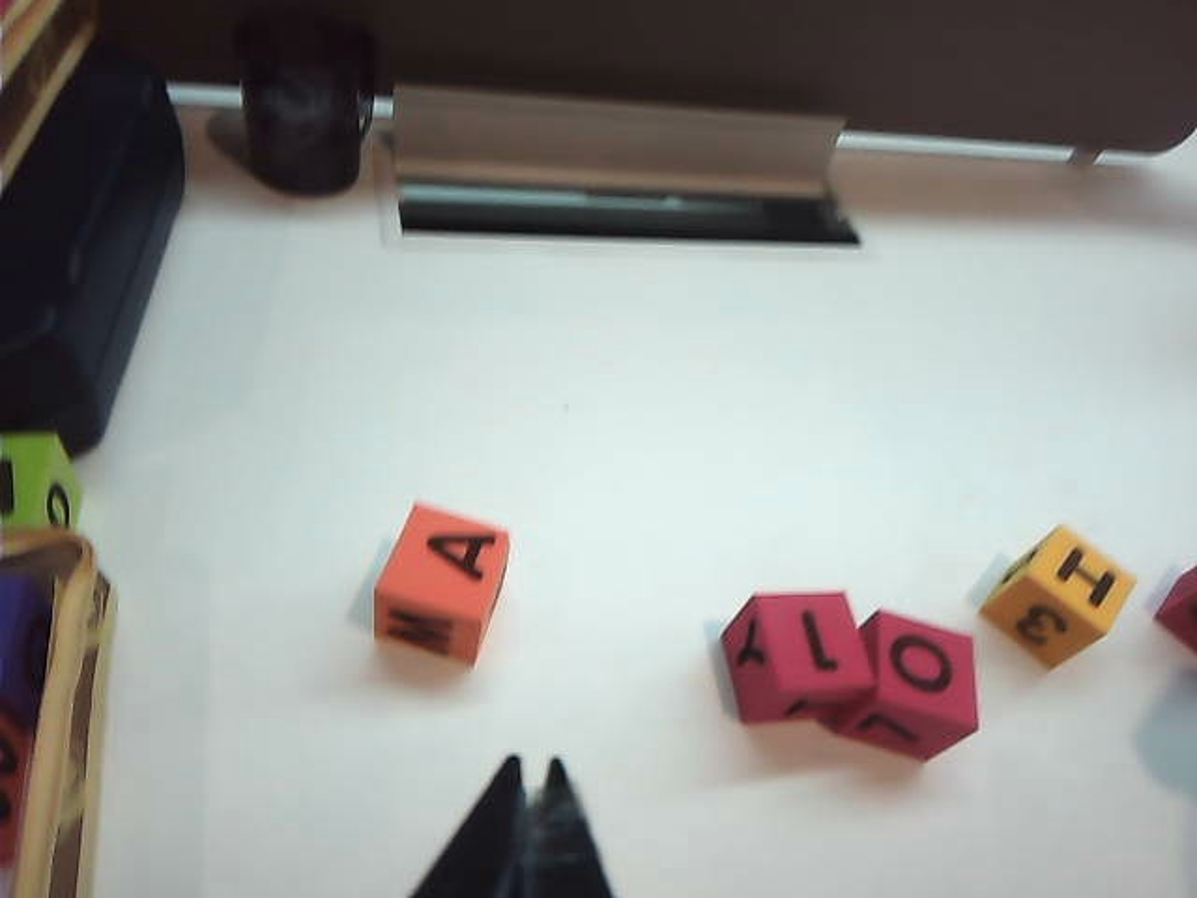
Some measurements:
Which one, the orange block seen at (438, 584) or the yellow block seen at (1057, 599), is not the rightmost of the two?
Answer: The orange block.
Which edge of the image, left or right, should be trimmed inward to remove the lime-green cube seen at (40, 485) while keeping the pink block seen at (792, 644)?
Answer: Left.
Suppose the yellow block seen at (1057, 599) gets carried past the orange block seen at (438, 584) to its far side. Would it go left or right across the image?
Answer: Left.
